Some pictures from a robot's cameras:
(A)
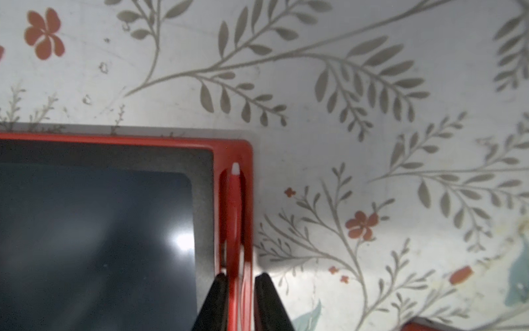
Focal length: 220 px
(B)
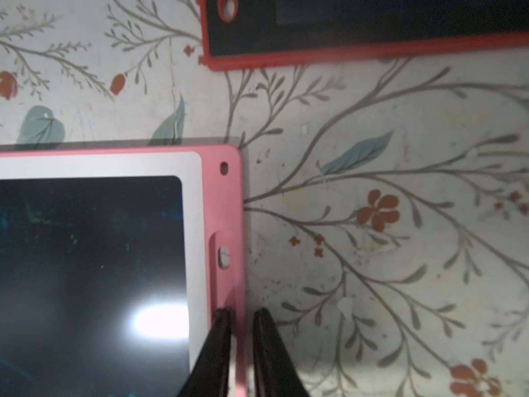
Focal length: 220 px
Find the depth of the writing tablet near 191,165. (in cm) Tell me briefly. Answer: Approximately 8.6 cm.
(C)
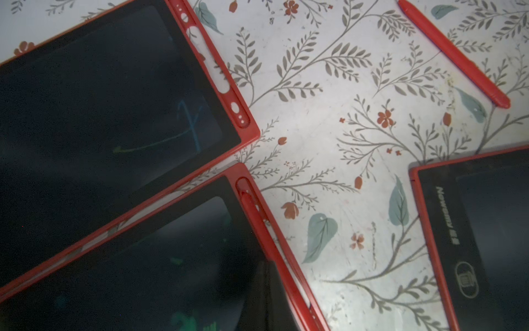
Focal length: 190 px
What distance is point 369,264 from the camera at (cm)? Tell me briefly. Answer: Looks like 12.3 cm.
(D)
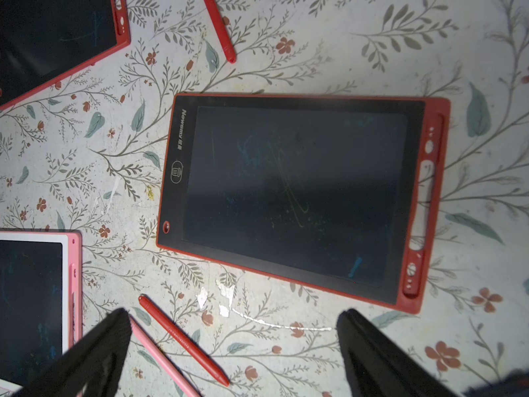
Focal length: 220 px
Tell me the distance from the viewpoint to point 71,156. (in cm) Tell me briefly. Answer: It's about 23.5 cm away.
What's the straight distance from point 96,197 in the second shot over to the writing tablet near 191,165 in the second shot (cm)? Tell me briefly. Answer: My estimate is 4.3 cm.
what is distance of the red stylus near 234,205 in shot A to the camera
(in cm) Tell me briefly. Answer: Around 8.8 cm.
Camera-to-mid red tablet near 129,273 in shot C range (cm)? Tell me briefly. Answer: I'd estimate 11.8 cm.
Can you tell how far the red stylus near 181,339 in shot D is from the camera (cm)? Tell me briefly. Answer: I'd say 20.5 cm.
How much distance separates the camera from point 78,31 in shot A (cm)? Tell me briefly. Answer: The depth is 7.5 cm.
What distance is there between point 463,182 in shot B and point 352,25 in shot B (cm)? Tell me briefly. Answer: About 6.9 cm.
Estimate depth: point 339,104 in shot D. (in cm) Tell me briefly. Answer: It's 18.3 cm away.
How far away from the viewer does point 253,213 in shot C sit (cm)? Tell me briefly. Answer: About 12.3 cm.
